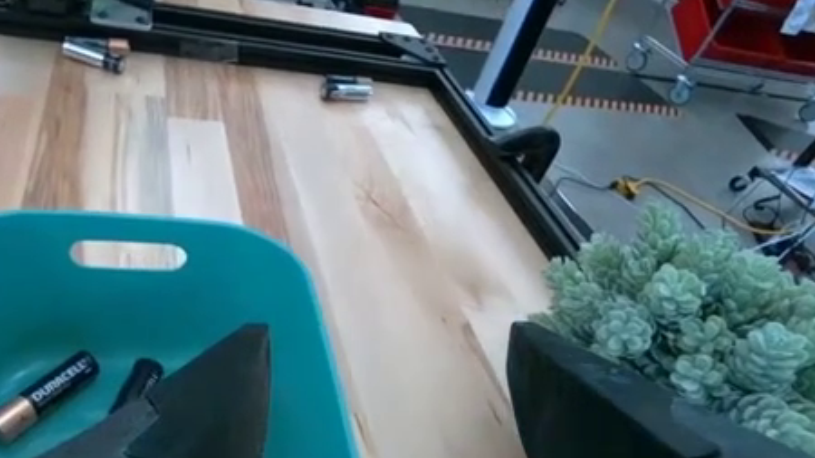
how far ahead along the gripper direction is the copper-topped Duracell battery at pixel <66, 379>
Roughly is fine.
Approximately 5 in.
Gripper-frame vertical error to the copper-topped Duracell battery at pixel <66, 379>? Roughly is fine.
The gripper should go 3 in down.
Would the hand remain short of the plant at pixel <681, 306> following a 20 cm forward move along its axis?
No.
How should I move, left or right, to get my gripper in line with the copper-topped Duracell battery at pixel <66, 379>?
Left, as far as I can tell.
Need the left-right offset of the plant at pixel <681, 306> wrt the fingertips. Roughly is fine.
Roughly 5 in right.
